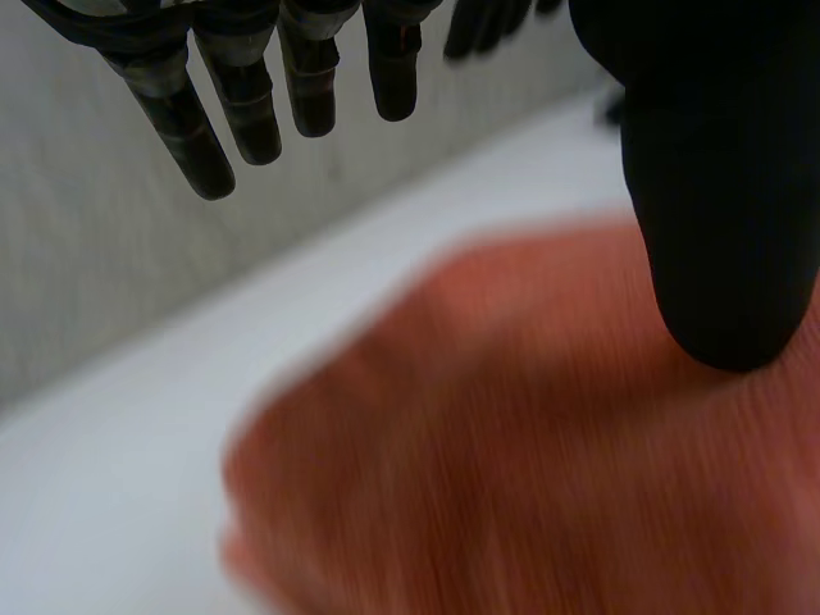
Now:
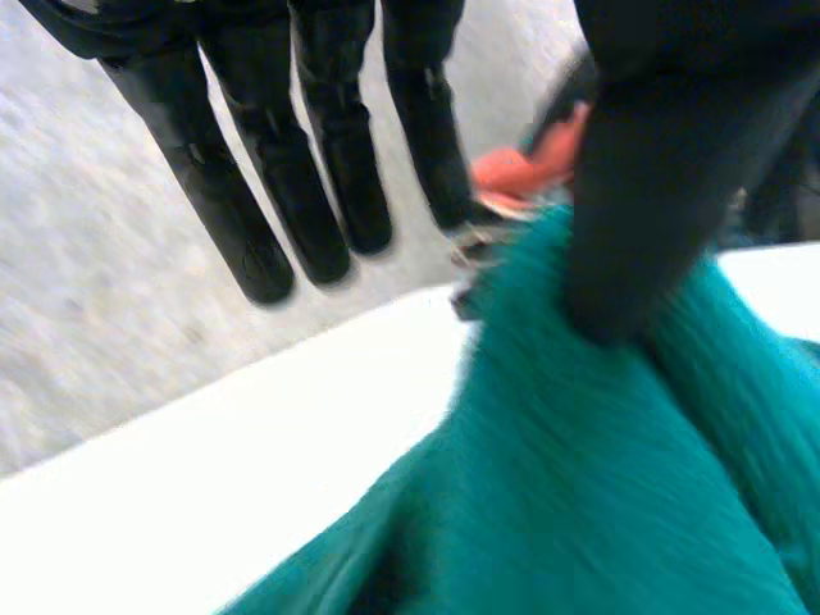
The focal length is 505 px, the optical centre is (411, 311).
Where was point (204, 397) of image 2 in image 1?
[362, 281]
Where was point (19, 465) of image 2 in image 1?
[224, 346]
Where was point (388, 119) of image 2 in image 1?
out of view
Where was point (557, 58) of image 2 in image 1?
out of view
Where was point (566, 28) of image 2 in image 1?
out of view
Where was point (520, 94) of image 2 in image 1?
out of view
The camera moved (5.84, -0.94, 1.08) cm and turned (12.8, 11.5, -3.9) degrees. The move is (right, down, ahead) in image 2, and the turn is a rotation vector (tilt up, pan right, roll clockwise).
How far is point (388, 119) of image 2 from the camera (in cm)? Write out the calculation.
Same point in image 1: out of view, so can't triangulate
Depth by eye ~ 90.4 cm
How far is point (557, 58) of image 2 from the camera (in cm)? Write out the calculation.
Same point in image 1: out of view, so can't triangulate
Depth by eye ~ 133.7 cm
